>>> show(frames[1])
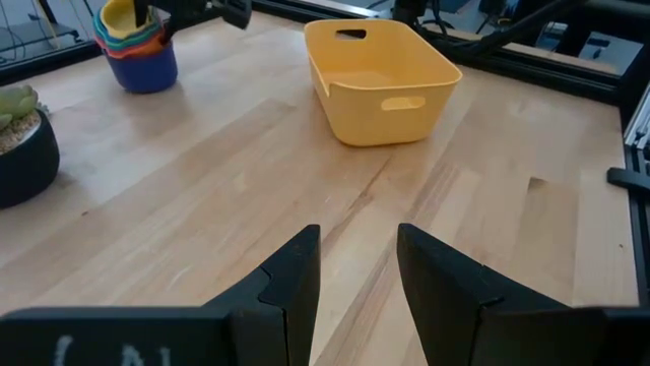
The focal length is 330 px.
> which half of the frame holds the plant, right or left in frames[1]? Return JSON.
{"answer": "left"}
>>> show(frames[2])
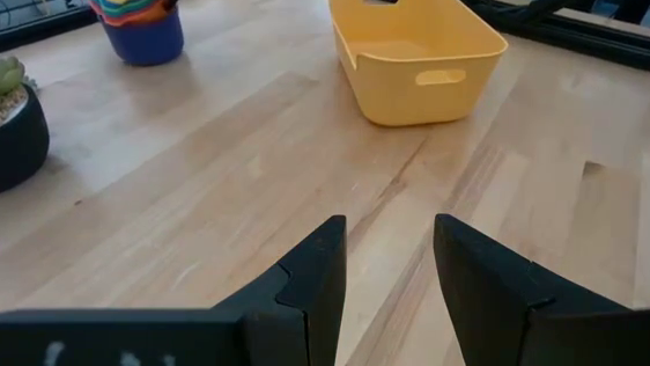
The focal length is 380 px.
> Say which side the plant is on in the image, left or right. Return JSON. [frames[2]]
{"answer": "left"}
